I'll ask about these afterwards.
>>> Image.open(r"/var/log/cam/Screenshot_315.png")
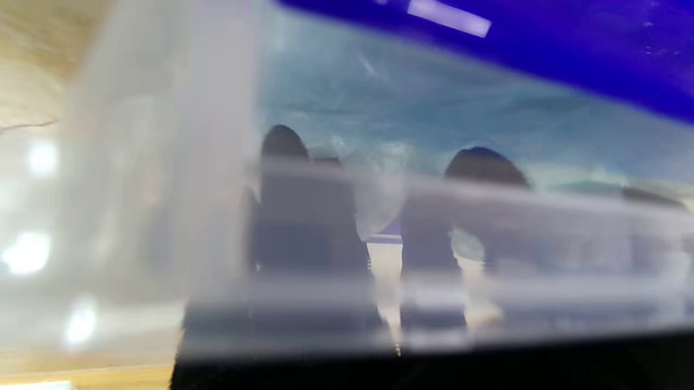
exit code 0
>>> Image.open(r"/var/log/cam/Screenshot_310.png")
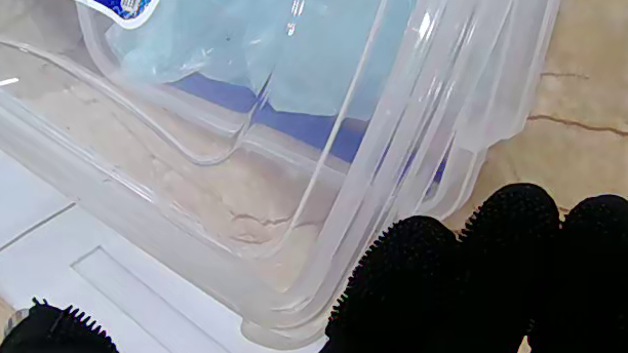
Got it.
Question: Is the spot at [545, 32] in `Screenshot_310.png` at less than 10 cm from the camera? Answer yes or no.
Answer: no

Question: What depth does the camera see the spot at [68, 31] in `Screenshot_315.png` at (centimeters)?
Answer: about 8.5 cm

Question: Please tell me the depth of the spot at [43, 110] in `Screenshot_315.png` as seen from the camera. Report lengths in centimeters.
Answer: about 12.8 cm

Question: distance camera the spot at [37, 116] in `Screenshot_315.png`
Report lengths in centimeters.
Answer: about 13.4 cm

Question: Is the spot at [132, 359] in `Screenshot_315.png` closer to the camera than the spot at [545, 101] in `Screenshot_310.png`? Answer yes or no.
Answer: no

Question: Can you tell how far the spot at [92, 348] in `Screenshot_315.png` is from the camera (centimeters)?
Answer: about 26.3 cm

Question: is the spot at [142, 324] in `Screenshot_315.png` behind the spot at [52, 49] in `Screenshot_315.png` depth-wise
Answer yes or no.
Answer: yes

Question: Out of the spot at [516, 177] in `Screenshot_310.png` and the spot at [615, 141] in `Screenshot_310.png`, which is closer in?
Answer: the spot at [615, 141] in `Screenshot_310.png`

